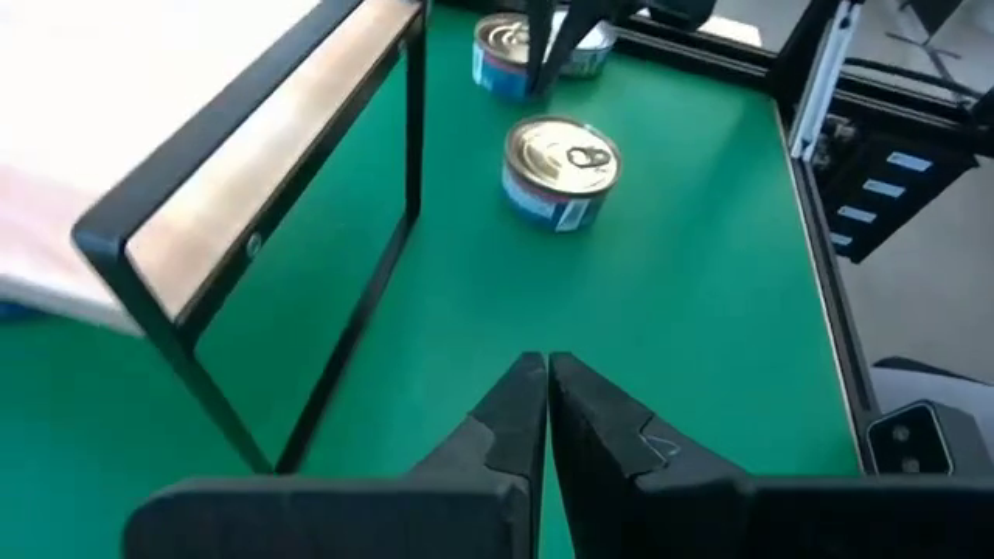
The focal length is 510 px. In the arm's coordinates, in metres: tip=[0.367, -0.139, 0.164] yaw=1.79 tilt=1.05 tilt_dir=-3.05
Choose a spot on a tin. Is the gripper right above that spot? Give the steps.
Tin: at (563, 156)
Spot straight below the gripper: (448, 542)
Error right in the image ≈ 0.060 m
Error up in the image ≈ 0.245 m
Image right, in the arm's axes = (cos(yaw), sin(yaw)) = (cos(1.79), sin(1.79)) = (-0.217, 0.976)
Image up, in the arm's axes = (-sin(yaw), cos(yaw)) = (-0.976, -0.217)
Move = error right × image right + error up × image up = 0.060 × (-0.217, 0.976) + 0.245 × (-0.976, -0.217) = (-0.252, 0.005) m
Target = tip + move = (0.367, -0.139) + (-0.252, 0.005) = (0.115, -0.134) m
Distance to move = √((-0.252)² + 0.005²) = 0.252 m
Lined up (within 0.02 m)? 0.252 ≥ 0.02, so no
